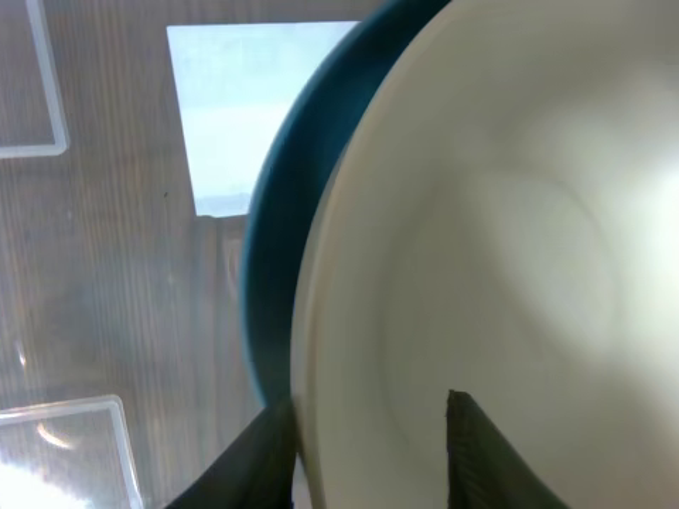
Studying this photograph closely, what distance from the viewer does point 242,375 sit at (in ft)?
0.691

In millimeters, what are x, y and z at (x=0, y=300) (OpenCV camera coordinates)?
(-133, 18, 185)

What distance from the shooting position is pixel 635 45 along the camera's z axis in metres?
0.153

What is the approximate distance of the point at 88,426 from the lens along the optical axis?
0.202 metres

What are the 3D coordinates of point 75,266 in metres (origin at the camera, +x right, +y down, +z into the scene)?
(-0.106, 0.005, 0.188)

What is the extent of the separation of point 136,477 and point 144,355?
0.194ft

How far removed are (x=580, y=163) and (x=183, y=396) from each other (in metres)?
0.194

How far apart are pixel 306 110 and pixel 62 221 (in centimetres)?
10.9

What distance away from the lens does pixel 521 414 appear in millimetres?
172

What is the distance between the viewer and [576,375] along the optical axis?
180 millimetres

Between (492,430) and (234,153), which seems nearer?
(492,430)

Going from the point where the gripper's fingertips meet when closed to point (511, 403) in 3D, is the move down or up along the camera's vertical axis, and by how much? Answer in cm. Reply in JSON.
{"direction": "down", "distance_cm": 2.2}

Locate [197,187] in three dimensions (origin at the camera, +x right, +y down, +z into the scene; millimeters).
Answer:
(-58, -28, 190)

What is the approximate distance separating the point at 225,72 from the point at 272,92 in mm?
19

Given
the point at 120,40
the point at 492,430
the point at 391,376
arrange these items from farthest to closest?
the point at 120,40 → the point at 391,376 → the point at 492,430

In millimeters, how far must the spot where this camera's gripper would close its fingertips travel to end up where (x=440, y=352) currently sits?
76

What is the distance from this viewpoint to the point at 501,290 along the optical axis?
0.566 feet

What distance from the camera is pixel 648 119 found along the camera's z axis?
0.547 ft

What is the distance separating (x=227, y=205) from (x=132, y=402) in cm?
9.6

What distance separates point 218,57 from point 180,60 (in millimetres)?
14

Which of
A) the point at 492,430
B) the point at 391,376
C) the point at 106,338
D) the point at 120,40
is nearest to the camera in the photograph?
the point at 492,430

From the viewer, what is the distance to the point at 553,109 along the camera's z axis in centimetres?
16.1

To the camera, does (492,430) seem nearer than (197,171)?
Yes

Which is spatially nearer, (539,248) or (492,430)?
(492,430)

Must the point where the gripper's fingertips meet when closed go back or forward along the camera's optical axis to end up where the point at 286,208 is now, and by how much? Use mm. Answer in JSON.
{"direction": "forward", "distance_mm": 58}

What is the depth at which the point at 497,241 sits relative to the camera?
0.558 ft

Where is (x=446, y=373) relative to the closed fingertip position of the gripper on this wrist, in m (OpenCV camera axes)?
(0.035, 0.009, 0.069)
